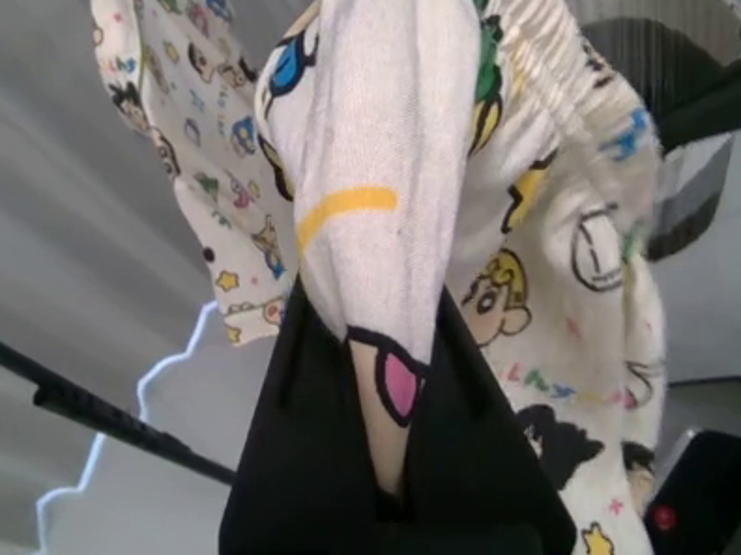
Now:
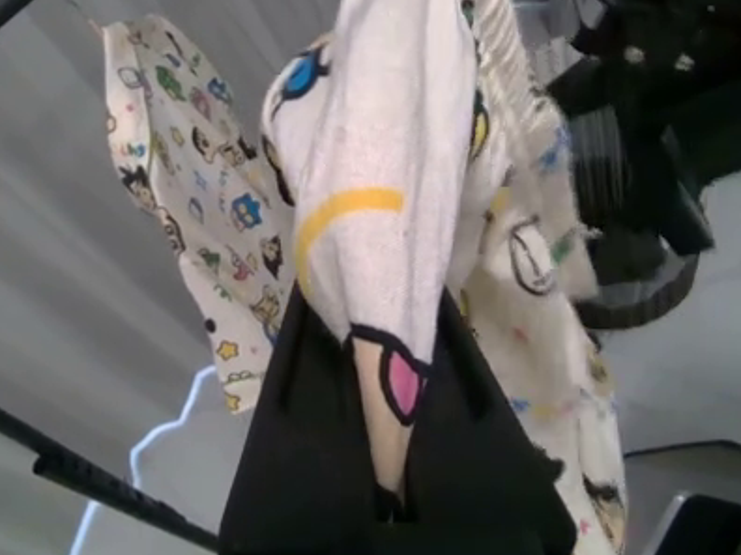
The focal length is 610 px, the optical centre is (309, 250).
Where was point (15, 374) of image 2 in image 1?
[17, 306]
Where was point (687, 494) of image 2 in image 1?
[698, 429]
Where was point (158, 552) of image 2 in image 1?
[165, 481]
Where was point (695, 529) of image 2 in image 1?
[702, 463]
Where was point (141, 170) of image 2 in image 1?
[131, 88]
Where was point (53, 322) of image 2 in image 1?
[53, 254]
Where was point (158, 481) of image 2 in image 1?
[165, 411]
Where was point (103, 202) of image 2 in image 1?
[100, 130]
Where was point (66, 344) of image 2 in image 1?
[67, 276]
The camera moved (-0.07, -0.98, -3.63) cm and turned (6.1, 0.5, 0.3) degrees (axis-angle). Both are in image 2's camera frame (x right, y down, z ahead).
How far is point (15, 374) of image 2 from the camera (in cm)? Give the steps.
Same point in image 1: (17, 306)
Lens distortion: small
Corrected for the turn = (17, 306) rotated by (-6.1, -0.5, -0.3) degrees = (6, 374)
Shift in x = 6 - 15 = -9 px, too small to triangulate
Estimated depth: about 127.5 cm
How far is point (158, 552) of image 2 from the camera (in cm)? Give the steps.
Same point in image 1: (165, 481)
Lens distortion: small
Corrected for the turn = (165, 481) rotated by (-6.1, -0.5, -0.3) degrees = (154, 560)
Shift in y = 560 - 552 = 8 px, too small to triangulate
Estimated depth: about 137.4 cm
